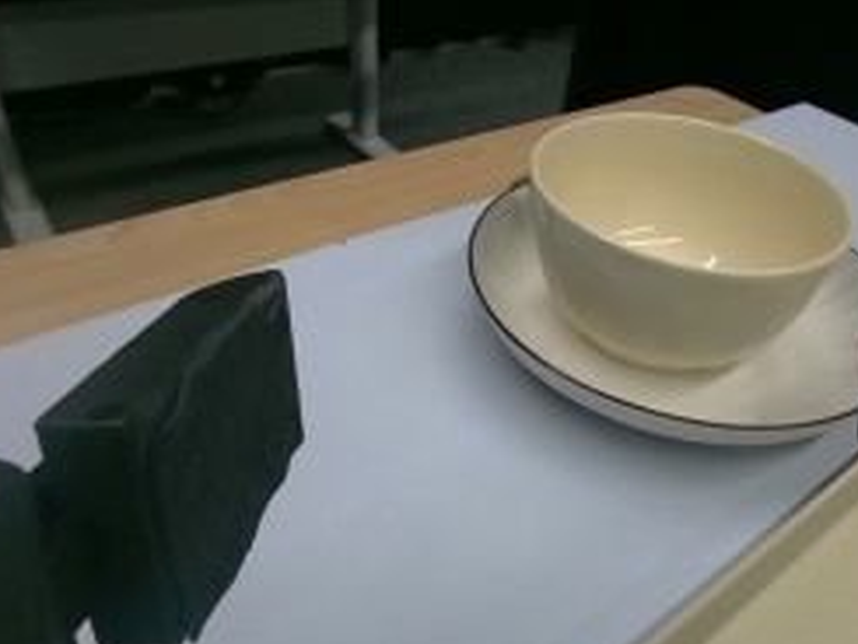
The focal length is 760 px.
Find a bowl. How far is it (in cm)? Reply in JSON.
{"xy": [691, 218], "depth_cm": 34.3}
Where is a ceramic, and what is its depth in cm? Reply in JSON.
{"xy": [779, 397], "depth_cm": 29.7}
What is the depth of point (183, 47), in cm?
152.6
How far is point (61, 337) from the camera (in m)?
0.288
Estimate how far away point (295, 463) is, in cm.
25.4
